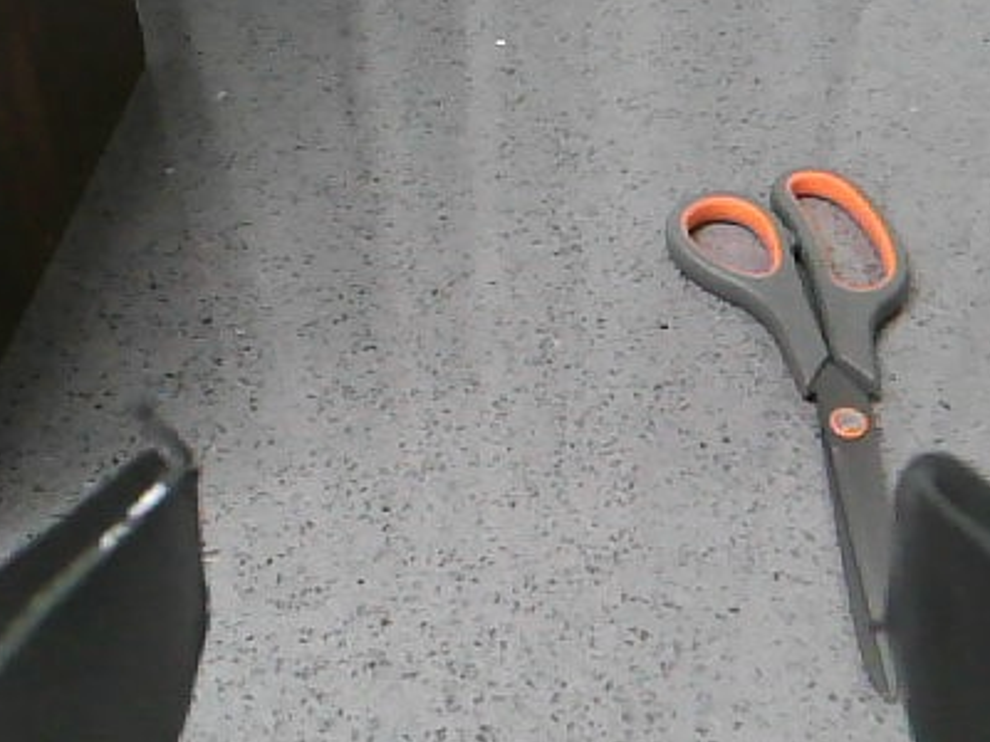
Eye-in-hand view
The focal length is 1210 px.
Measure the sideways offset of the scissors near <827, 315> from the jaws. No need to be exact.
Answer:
right by 0.09 metres
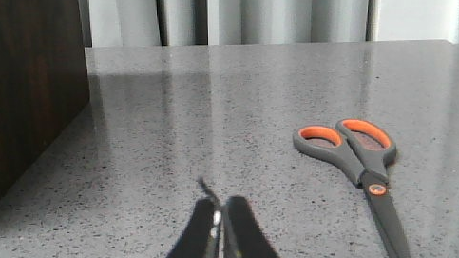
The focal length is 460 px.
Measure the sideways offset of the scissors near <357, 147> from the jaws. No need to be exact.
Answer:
right by 0.11 metres
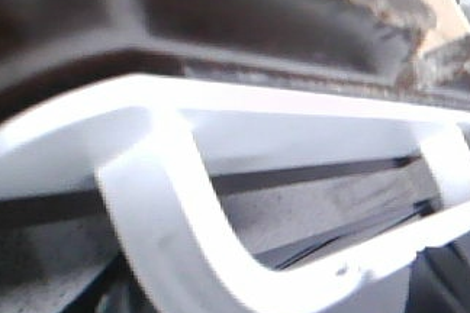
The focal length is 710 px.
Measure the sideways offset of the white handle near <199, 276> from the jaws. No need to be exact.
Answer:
left by 0.01 metres
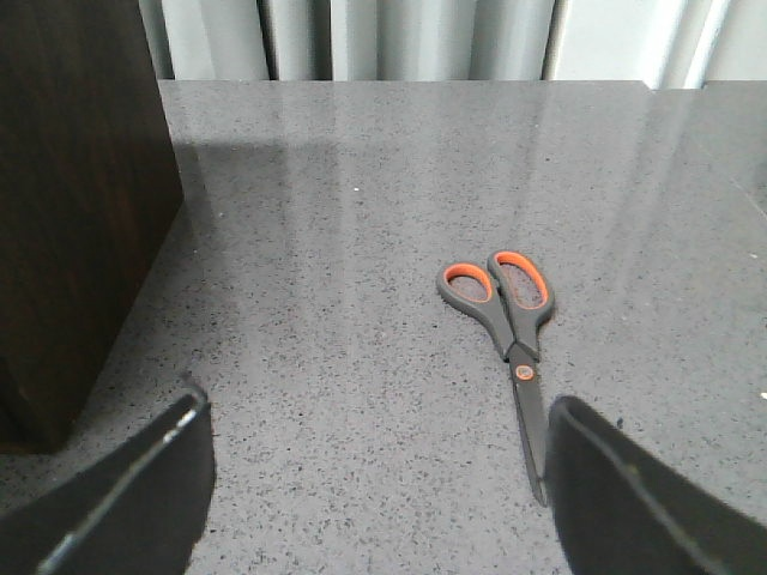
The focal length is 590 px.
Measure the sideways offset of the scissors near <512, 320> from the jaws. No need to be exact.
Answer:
right by 0.08 metres
